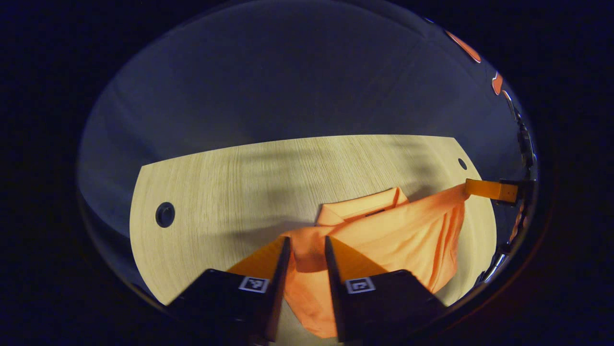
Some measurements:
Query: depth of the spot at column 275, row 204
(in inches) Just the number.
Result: 9.1
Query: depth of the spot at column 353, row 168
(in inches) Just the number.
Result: 11.2
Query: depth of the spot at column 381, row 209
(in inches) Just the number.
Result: 9.2
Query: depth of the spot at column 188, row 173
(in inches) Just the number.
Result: 9.6
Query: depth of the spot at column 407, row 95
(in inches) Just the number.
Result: 7.6
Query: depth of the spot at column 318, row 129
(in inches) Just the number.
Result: 11.2
